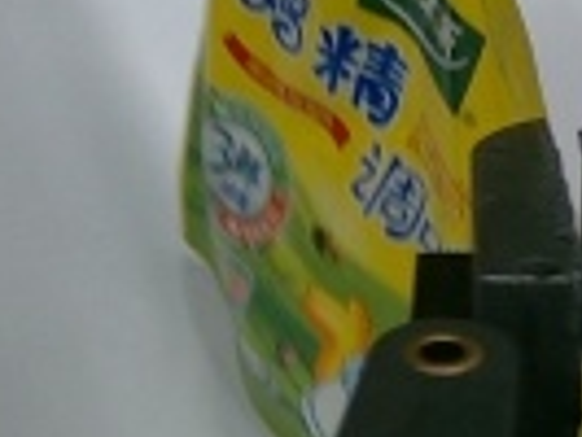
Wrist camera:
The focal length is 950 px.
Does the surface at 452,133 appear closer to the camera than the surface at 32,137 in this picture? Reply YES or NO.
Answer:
YES.
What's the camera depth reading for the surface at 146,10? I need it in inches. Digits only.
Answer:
14.7
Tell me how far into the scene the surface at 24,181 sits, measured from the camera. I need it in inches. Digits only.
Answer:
13.3
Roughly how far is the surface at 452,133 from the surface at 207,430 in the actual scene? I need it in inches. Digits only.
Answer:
6.5
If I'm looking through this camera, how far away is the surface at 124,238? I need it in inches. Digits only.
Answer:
12.9
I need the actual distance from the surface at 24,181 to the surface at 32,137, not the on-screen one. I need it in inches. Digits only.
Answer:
0.7
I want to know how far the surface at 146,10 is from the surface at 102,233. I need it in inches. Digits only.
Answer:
3.7
